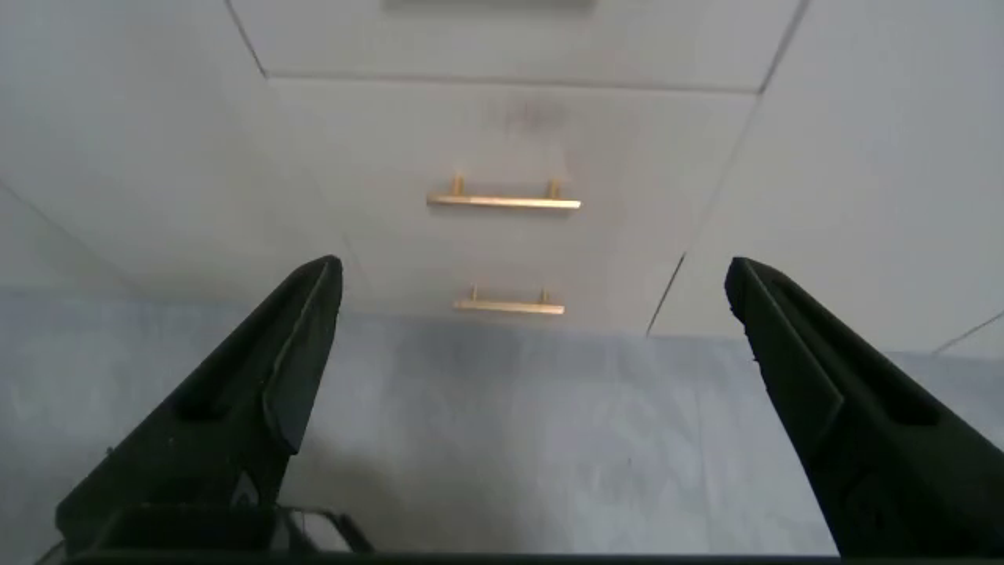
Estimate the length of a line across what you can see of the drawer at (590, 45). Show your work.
Real span ≈ 38.9 cm
Opposite edges: (251, 45), (778, 45)
Span in the image = 778 - 251 = 527 px
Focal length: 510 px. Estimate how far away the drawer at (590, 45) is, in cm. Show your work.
Distance from the camera = focal length × real span / span in the image = 510 × 38.9 / 527 = 37.6 cm
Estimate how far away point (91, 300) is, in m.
0.93
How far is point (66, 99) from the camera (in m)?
0.46
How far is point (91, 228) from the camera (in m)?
0.67
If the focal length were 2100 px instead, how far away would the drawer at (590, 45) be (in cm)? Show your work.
Distance from the camera = focal length × real span / span in the image = 2100 × 38.9 / 527 = 155.0 cm
